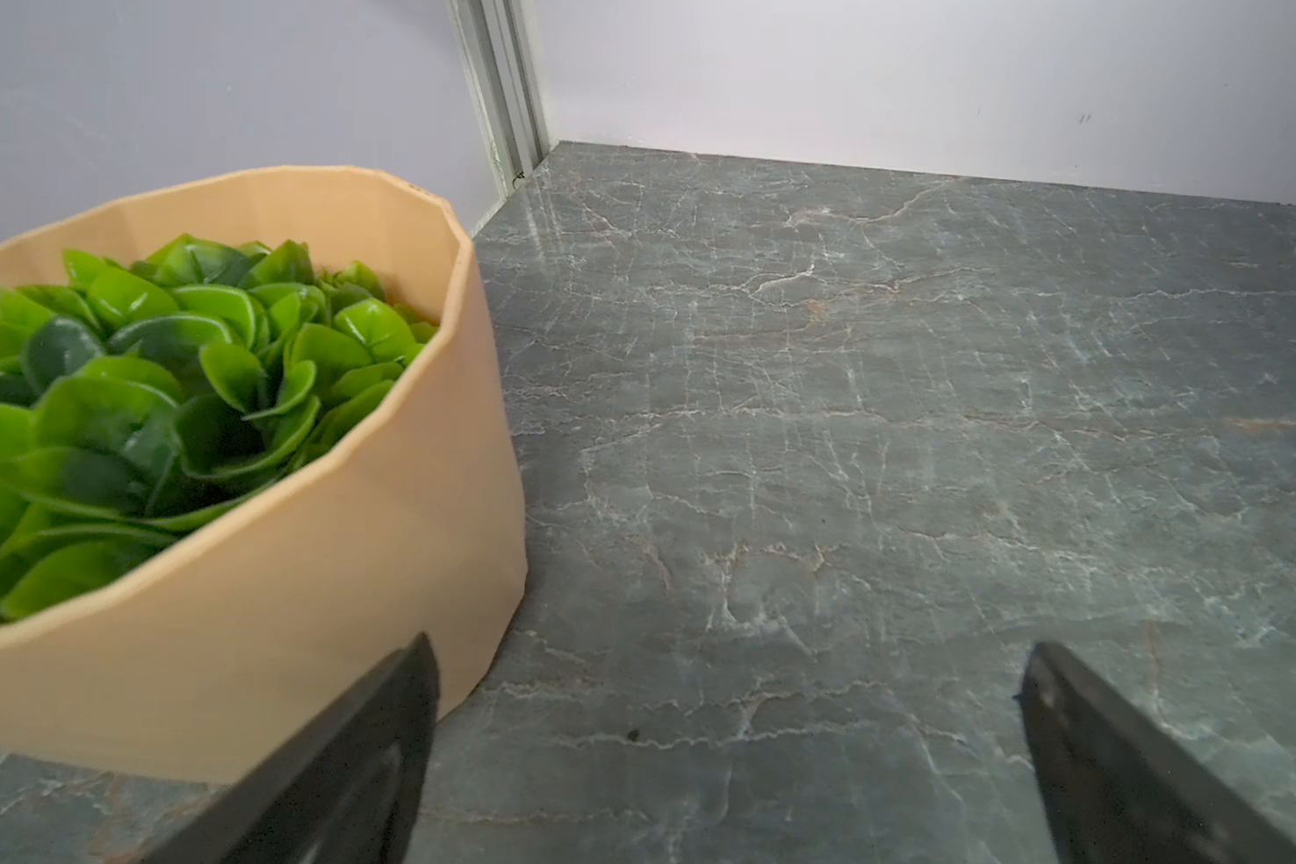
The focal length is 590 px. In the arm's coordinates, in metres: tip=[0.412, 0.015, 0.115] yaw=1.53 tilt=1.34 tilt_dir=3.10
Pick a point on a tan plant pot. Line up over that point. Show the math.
Tan plant pot: pixel (172, 672)
Where the gripper would land: (717, 859)
Error right in the image ~ -0.090 m
Error up in the image ~ 0.005 m
Image right, in the arm's axes = (cos(yaw), sin(yaw)) = (cos(1.53), sin(1.53)) = (0.041, 0.999)
Image up, in the arm's axes = (-sin(yaw), cos(yaw)) = (-0.999, 0.041)
Move = error right * image right + error up * image up = -0.090 * (0.041, 0.999) + 0.005 * (-0.999, 0.041) = (-0.009, -0.090) m
Goal = tip + move = (0.412, 0.015) + (-0.009, -0.090) = (0.403, -0.075) m
Length of the move = sqrt((-0.009)**2 + (-0.090)**2) = 0.090 m
Lined up before the move (within 0.02 m)? 0.090 >= 0.02, so no
